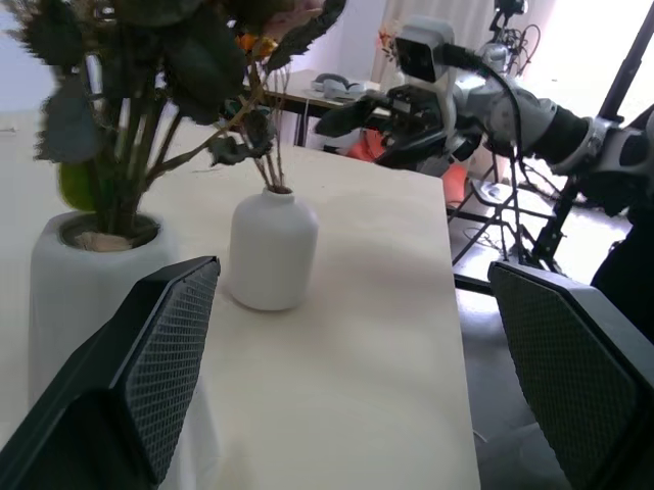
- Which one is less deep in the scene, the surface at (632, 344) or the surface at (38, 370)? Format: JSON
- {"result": "surface at (632, 344)"}
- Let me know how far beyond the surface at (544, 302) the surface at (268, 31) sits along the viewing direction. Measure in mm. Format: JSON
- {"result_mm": 56}
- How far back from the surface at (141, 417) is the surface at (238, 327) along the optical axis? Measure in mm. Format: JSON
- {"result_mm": 248}
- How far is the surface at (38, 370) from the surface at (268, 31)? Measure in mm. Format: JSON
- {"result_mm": 145}
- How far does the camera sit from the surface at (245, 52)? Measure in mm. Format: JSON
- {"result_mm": 136}
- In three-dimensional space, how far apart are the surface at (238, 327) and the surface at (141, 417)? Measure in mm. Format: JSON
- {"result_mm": 254}
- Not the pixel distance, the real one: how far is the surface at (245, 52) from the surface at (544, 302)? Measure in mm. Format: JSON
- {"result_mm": 119}
